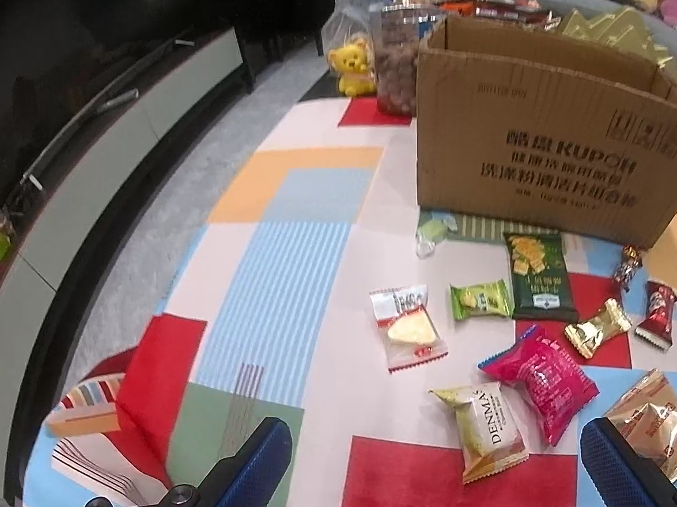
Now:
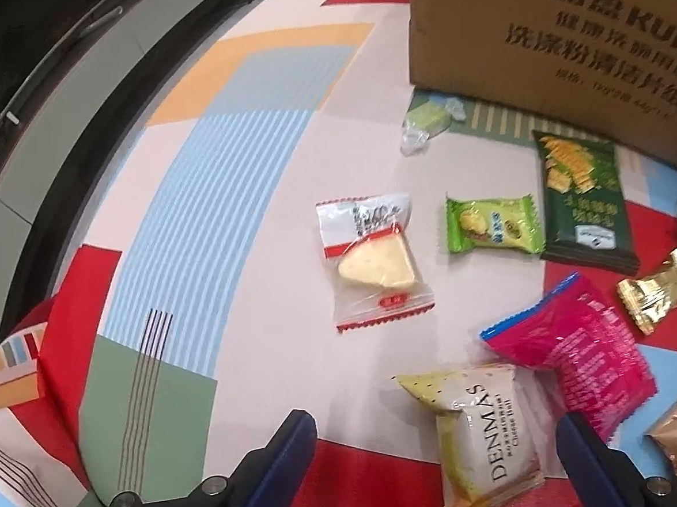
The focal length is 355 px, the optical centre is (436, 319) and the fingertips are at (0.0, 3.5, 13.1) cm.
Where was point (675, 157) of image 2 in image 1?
[607, 234]
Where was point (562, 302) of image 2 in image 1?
[527, 343]
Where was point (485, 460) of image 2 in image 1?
[487, 431]
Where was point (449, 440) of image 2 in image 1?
[465, 420]
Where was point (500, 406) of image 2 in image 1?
[492, 400]
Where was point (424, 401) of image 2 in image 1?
[447, 401]
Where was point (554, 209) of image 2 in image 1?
[518, 286]
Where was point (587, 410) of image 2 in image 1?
[546, 401]
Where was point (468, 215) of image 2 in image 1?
[464, 296]
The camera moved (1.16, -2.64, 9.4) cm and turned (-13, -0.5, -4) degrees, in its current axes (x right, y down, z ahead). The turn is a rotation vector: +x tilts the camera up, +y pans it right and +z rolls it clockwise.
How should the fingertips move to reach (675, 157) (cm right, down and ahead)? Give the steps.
Same point in image 1: (607, 234)
Lens distortion: too large to triangulate
Depth ≈ 17.5 cm
Right of the camera ≈ 15.7 cm
Down from the camera ≈ -10.6 cm
Offset = (right, down, depth) - fingertips = (15.7, -10.6, 17.5) - (0.0, 3.5, 13.1) = (15.7, -14.1, 4.4) cm
Is that point where the fingertips would close? no
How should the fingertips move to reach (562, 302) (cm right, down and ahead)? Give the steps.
Same point in image 1: (527, 343)
Lens distortion: small
Corrected for the turn = (527, 343) rotated by (13, 0.5, 4) degrees = (532, 268)
Parallax in y = 268 - 302 = -34 px
Pixels from centre = 268 - 319 = -51 px
Depth = (focal length * move down - pixels from centre * move ahead) / parallax = (355 * (-2.64) - (-51) * 9.4) / (-34) = (-937.2 - (-479.4)) / (-34) = -457.8 / (-34) = 13.5 cm
Right of the camera ≈ 5.0 cm
Down from the camera ≈ -0.7 cm
Offset = (right, down, depth) - fingertips = (5.0, -0.7, 13.5) - (0.0, 3.5, 13.1) = (5.0, -4.2, 0.4) cm
Is that point where the fingertips would close? no
